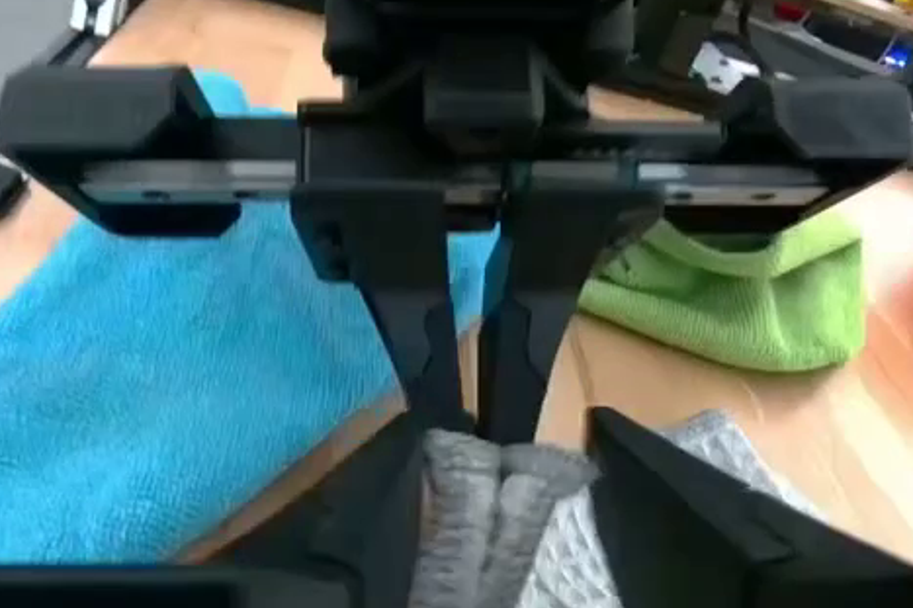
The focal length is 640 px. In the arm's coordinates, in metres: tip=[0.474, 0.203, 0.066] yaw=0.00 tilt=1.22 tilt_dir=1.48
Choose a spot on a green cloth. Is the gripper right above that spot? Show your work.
Green cloth: pixel (747, 302)
Going straight down, the gripper lands at: (466, 512)
Error right in the picture: about 0.129 m
Error up in the picture: about 0.129 m
Picture right, in the arm's axes = (cos(yaw), sin(yaw)) = (cos(0.00), sin(0.00)) = (1.000, 0.000)
Picture up, in the arm's axes = (-sin(yaw), cos(yaw)) = (0.000, 1.000)
Move = error right * picture right + error up * picture up = 0.129 * (1.000, 0.000) + 0.129 * (0.000, 1.000) = (0.129, 0.129) m
Target = tip + move = (0.474, 0.203) + (0.129, 0.129) = (0.603, 0.332) m
Length of the move = sqrt(0.129^2 + 0.129^2) = 0.182 m
Lined up (within 0.02 m)? 0.182 >= 0.02, so no
